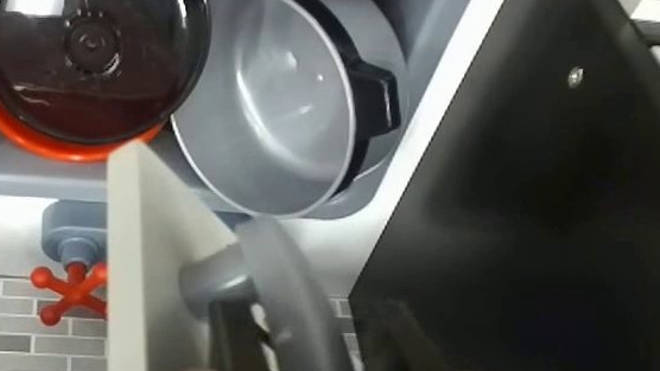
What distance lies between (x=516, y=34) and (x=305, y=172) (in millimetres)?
132

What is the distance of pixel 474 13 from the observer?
45.3 cm

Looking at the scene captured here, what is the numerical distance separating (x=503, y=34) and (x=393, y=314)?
1.020ft

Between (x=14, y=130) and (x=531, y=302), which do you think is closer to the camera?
(x=531, y=302)

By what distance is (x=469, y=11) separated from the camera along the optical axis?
0.451 metres

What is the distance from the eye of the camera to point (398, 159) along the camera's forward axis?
1.708 ft

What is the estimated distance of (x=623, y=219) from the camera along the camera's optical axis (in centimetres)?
35.5

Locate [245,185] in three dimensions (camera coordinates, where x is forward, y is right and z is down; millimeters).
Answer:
(496, -48, 0)

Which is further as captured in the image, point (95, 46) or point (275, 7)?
point (275, 7)

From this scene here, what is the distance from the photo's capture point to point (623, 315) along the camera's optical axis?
0.348 metres

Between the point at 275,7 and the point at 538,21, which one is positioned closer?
the point at 538,21

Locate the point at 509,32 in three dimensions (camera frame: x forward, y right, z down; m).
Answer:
(0.443, 0.082, -0.071)

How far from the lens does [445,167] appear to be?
491mm

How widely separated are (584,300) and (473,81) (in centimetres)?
14.5

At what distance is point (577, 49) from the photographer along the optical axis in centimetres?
39.6

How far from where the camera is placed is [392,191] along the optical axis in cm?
53.5

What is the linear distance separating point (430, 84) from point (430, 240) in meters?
0.085

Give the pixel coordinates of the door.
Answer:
[128,264]
